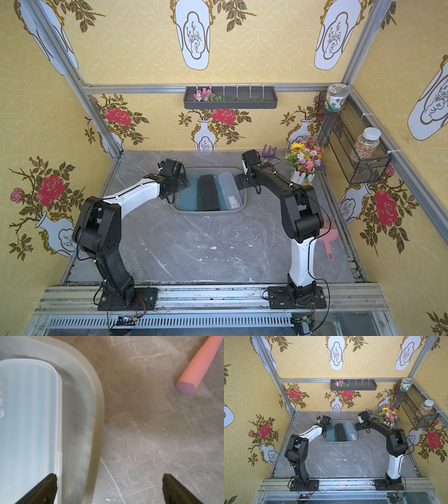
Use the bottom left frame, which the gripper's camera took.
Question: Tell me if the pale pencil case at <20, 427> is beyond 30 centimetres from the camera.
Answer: Nope.

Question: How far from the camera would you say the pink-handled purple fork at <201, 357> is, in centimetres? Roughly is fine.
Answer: 16

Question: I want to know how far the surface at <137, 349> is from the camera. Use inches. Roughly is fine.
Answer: 7

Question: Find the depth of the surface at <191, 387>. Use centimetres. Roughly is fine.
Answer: 15

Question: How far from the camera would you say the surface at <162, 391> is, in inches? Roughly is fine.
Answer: 7

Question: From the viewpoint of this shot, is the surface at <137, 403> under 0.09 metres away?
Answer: Nope.

